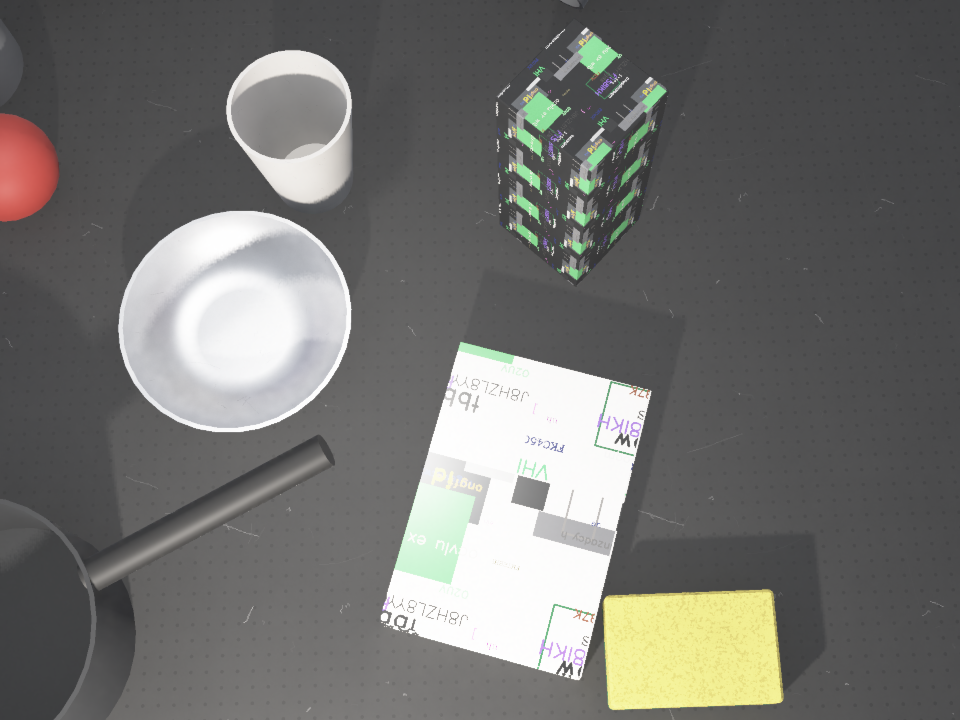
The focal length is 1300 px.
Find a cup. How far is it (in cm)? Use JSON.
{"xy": [294, 125], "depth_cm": 95.5}
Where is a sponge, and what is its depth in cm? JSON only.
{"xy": [691, 649], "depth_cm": 84.1}
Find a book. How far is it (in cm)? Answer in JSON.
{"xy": [517, 510], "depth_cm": 86.9}
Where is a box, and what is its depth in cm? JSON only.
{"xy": [576, 149], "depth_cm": 76.2}
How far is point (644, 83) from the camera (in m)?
0.773
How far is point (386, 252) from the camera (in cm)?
95.9
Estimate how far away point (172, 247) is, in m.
0.933
